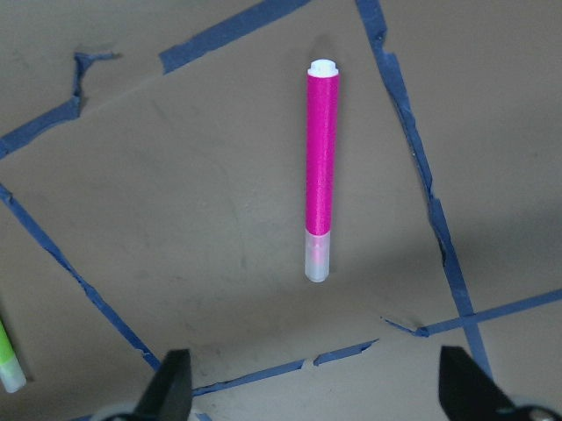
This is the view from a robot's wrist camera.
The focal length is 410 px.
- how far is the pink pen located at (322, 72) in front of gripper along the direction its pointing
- 4.8 centimetres
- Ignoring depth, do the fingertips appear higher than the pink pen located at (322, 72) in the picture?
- no
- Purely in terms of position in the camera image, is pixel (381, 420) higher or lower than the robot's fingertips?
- lower
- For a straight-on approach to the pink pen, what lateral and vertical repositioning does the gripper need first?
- right by 0.7 centimetres, then up by 12.2 centimetres
